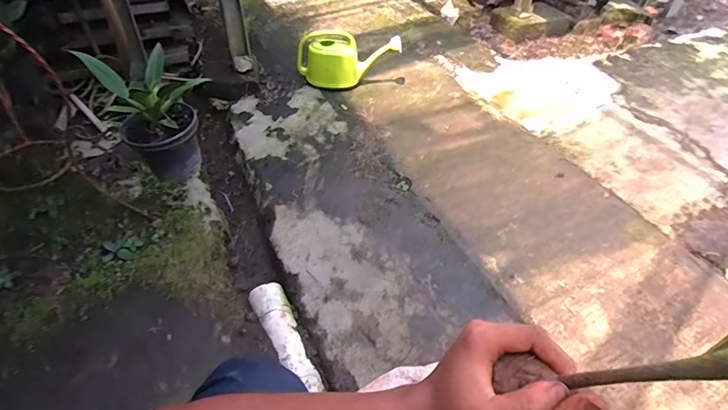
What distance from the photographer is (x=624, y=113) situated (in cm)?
156.2

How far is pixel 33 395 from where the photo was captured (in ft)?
2.76

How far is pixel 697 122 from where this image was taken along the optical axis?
1539mm

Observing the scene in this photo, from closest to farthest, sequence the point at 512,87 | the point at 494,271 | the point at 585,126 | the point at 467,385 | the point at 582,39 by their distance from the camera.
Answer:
the point at 467,385
the point at 494,271
the point at 585,126
the point at 512,87
the point at 582,39

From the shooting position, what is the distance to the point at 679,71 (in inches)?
70.41

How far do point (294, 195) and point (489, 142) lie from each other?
682mm

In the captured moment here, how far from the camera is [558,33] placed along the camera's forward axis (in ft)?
7.02

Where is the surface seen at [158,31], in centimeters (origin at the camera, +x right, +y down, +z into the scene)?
(-76.4, -64.5, 160.7)

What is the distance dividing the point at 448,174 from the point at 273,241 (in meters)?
0.56

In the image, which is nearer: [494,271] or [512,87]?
[494,271]

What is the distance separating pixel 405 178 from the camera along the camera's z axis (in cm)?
130.6

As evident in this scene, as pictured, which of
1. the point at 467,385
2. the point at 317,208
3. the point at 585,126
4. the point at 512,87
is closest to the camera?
the point at 467,385

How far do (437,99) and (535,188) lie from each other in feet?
1.85

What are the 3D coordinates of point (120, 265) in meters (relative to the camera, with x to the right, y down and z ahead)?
(-0.602, 0.151, 1.069)

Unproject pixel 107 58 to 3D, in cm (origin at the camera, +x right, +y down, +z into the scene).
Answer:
(-86.1, -49.1, 144.7)

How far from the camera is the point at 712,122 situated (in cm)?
154.5

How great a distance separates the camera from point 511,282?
1050mm

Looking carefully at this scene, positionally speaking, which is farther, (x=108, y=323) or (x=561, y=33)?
(x=561, y=33)

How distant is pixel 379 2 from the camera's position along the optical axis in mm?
2257

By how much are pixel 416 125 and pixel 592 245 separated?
68.0cm

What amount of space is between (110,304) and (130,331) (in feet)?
0.36

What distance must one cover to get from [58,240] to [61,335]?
297 mm
